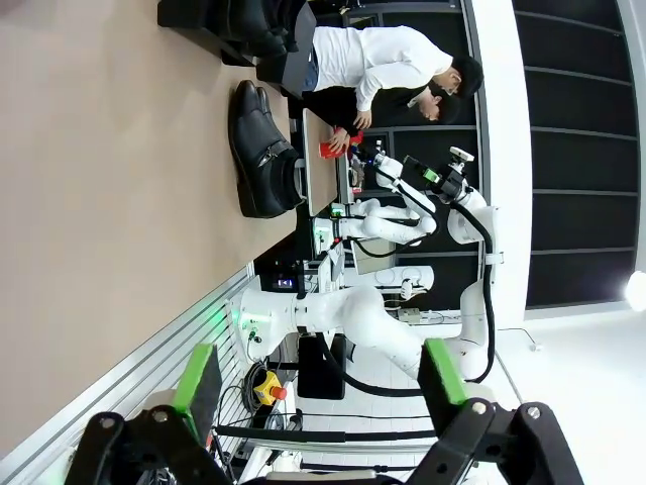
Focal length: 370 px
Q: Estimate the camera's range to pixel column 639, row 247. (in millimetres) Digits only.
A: 4065
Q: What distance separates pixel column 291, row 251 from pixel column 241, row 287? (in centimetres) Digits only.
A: 103.8
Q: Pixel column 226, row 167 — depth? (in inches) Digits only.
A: 24.8
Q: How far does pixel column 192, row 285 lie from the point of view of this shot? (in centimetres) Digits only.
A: 50.1
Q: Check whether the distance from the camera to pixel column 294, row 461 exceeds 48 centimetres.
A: yep
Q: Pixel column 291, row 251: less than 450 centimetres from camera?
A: yep
